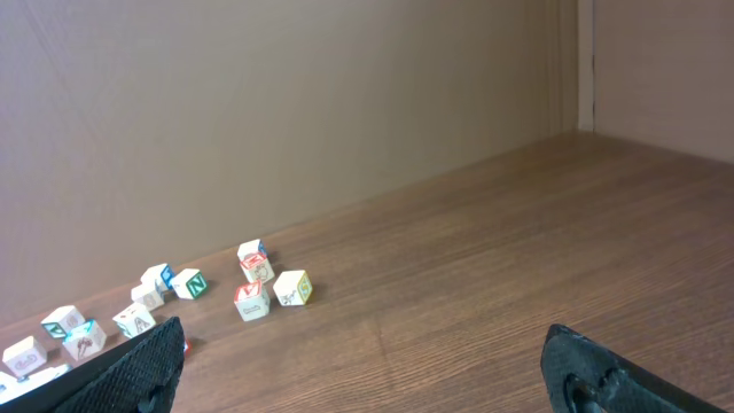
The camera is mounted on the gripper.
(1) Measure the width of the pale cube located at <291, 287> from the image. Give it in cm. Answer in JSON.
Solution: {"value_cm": 4.2}
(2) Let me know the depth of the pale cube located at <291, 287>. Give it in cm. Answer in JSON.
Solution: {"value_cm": 42.4}
